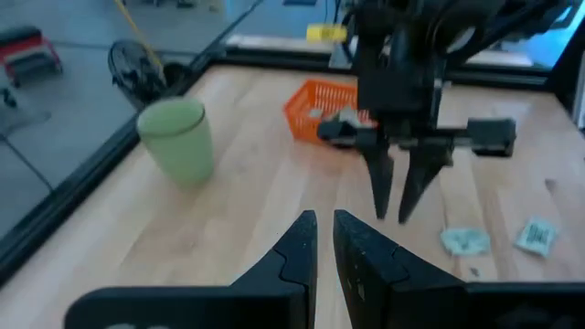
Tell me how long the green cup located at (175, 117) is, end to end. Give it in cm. approximately 12.3 cm
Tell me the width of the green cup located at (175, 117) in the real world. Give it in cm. approximately 7.8 cm
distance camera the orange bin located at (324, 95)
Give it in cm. approximately 53.1 cm
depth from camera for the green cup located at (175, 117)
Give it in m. approximately 0.404 m
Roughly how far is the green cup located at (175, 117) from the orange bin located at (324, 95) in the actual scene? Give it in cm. approximately 25.7 cm
